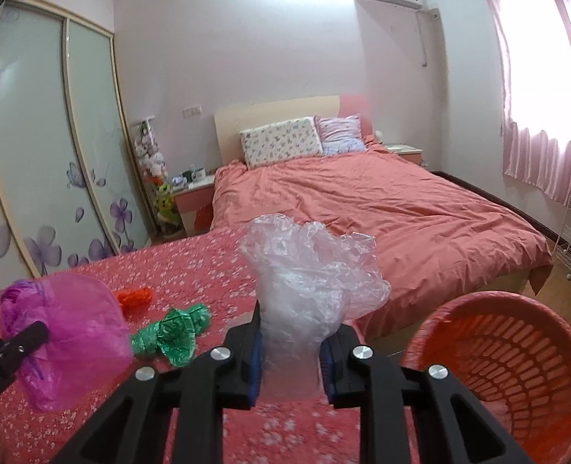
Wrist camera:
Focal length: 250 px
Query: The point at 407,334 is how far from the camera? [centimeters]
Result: 60.3
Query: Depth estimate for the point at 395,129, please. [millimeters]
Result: 2443
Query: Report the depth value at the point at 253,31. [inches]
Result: 70.9
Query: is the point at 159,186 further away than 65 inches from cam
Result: Yes
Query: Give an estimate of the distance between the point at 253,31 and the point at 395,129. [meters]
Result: 1.820
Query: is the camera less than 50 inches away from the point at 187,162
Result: No
